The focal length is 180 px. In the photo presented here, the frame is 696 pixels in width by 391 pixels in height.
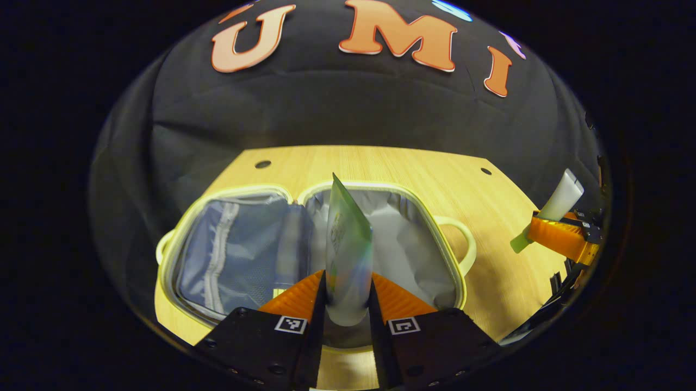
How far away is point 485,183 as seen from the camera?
54.1 cm

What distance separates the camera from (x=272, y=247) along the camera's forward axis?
0.819ft

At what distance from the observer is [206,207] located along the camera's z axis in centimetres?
28.5

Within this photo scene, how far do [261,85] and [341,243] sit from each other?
24.56 inches

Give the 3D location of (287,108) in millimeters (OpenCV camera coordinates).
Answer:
(-210, -354, 502)

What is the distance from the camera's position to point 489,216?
1.315ft

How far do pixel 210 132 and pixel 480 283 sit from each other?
1037mm

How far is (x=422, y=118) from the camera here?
1.810ft

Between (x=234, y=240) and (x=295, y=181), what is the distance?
0.27 m

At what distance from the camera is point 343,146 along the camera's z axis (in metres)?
0.68

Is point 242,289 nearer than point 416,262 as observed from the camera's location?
Yes

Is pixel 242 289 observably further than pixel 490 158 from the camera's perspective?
No

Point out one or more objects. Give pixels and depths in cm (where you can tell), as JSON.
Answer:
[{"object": "small pale-yellow suitcase", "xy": [412, 239], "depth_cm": 30.0}, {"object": "zipped mesh pocket", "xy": [233, 255]}, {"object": "greenish skin care tube", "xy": [348, 239], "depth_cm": 9.1}]

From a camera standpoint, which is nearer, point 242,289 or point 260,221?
point 242,289

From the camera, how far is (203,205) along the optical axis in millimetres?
282

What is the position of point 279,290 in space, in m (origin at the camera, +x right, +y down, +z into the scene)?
(-0.084, 0.128, 0.174)

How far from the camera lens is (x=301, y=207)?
29.8cm

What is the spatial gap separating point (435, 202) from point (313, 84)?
0.56 meters
